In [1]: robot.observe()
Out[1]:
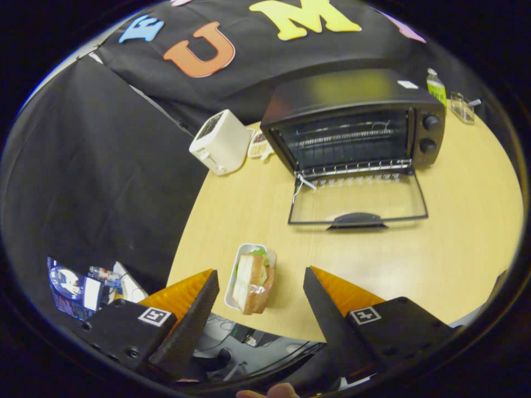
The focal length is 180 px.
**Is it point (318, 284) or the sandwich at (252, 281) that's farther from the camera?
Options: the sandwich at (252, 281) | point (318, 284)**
the sandwich at (252, 281)

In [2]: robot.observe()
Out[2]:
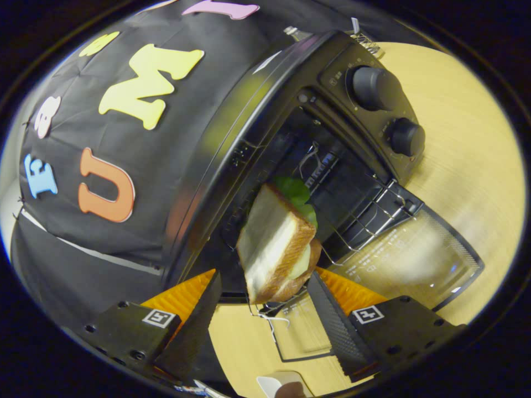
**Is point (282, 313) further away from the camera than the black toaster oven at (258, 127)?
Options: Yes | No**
Yes

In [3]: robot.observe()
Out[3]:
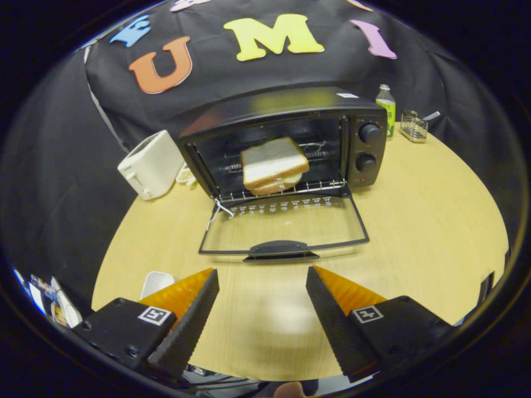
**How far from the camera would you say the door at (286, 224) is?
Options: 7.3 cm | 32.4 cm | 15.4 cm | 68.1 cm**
32.4 cm

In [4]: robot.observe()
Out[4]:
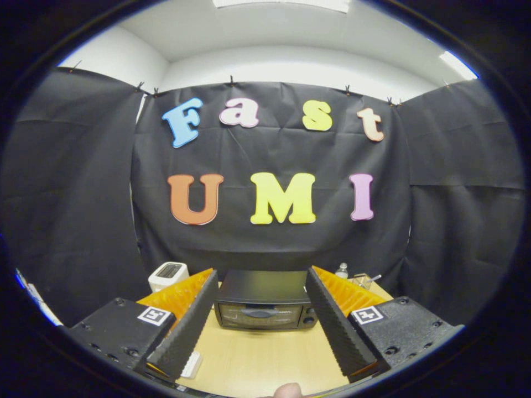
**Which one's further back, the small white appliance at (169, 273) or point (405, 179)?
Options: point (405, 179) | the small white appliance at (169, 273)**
point (405, 179)

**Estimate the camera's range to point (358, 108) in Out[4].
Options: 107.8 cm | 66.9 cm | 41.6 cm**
107.8 cm

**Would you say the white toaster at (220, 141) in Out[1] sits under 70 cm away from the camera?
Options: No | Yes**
Yes

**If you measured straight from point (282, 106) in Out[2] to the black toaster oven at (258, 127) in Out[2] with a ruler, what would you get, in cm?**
1.8 cm

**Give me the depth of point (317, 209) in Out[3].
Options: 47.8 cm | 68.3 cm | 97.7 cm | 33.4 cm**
33.4 cm

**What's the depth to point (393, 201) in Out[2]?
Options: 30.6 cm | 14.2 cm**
14.2 cm

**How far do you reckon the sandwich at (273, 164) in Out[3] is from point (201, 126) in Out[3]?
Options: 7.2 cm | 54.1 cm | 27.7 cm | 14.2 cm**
14.2 cm

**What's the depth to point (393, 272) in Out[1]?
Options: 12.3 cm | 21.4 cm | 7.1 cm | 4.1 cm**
21.4 cm

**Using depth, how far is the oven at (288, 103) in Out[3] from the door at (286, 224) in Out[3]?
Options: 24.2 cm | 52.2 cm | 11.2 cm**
24.2 cm

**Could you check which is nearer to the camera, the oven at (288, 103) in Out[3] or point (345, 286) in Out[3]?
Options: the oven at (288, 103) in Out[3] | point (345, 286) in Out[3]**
point (345, 286) in Out[3]

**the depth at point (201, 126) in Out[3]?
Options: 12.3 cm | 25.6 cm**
25.6 cm

